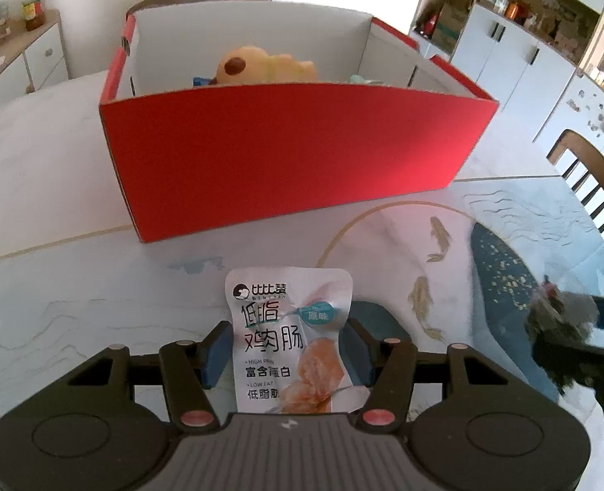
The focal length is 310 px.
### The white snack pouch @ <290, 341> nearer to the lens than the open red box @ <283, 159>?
yes

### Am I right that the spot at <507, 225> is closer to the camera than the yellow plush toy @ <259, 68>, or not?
no

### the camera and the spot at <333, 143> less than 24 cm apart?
yes

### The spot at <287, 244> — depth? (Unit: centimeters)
21.2

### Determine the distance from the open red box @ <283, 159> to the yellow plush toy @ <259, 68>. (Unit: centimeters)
6.3

